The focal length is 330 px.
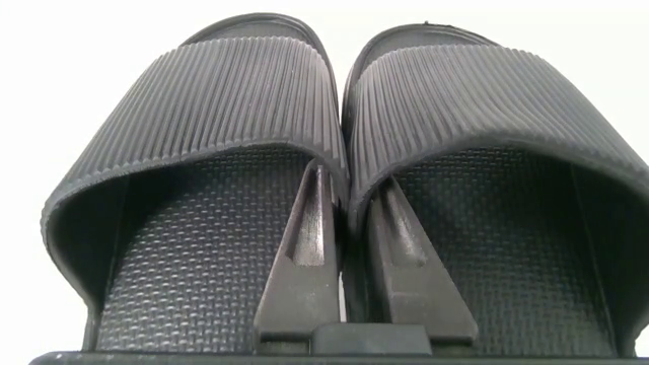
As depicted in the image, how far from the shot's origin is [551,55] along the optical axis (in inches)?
10.03

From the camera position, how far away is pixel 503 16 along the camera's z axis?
26.3 centimetres

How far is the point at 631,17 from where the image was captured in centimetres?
23.9

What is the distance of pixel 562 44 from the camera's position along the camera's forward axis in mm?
254

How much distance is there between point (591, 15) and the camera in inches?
9.68

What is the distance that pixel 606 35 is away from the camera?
9.69 inches

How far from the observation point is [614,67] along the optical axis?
245 millimetres

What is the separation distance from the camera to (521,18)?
0.260 m
